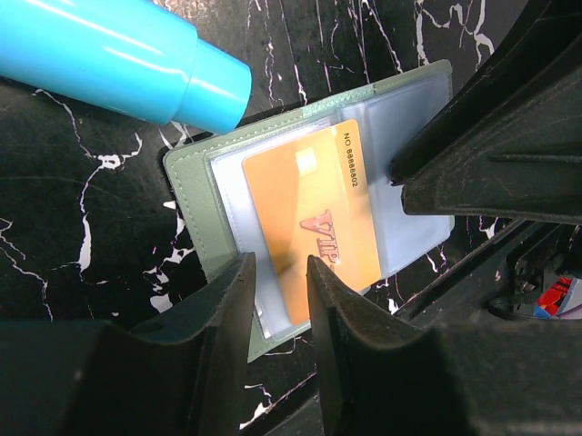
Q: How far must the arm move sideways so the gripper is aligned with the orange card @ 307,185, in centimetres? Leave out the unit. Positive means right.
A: 1.2
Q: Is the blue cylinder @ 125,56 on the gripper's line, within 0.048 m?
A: no
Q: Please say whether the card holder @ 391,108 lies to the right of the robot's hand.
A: yes
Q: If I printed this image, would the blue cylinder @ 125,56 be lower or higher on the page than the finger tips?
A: higher
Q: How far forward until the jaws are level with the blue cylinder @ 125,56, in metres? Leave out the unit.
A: 0.006
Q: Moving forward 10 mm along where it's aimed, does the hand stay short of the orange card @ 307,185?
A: yes
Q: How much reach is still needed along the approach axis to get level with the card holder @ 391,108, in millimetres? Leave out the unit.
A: 64
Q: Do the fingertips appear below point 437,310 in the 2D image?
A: no
